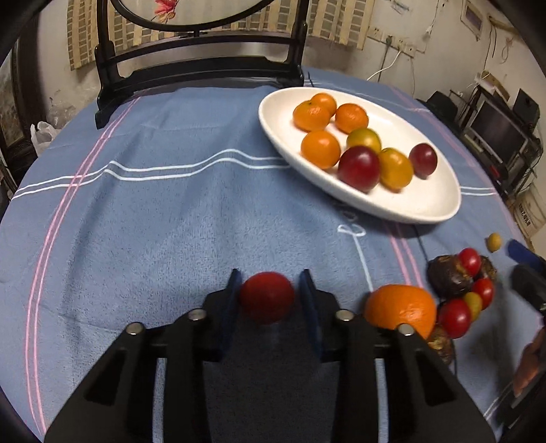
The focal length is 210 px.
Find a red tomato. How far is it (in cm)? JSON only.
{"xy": [267, 297], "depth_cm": 9.9}
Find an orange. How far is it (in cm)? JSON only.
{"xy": [401, 310], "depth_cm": 8.4}
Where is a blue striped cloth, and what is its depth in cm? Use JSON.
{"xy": [137, 211], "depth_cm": 14.2}
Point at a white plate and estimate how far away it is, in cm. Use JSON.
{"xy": [427, 204], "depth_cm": 17.8}
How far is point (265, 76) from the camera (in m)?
0.299
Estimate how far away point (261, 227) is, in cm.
14.7
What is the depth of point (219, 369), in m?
0.091
